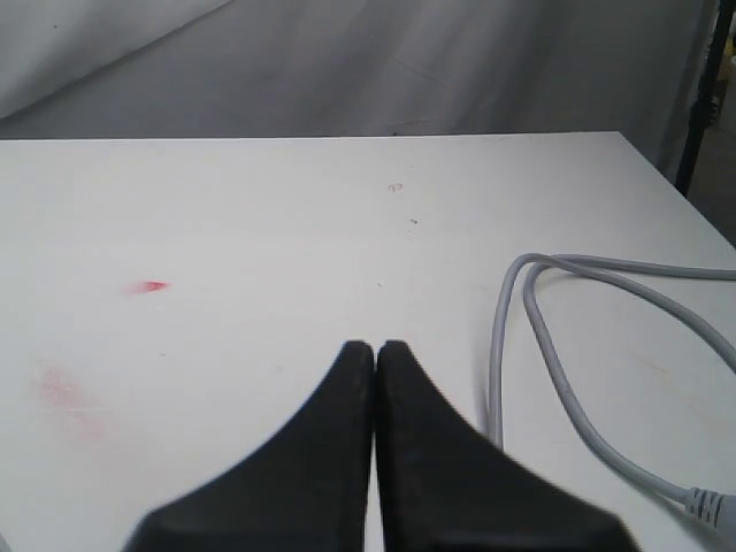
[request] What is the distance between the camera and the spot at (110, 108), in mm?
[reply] 898 millimeters.
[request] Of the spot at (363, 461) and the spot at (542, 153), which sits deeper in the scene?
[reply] The spot at (542, 153).
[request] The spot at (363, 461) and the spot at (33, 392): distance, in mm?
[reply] 345 millimeters.
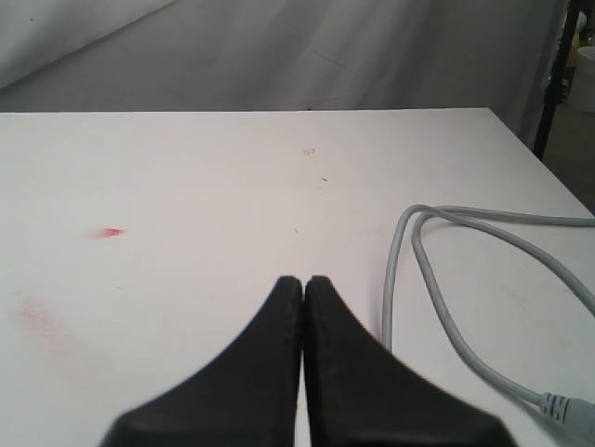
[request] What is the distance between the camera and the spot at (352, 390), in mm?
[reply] 65 millimeters.
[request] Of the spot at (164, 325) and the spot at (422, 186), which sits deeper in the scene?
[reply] The spot at (422, 186).
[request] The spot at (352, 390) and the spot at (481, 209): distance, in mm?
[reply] 435 millimeters.
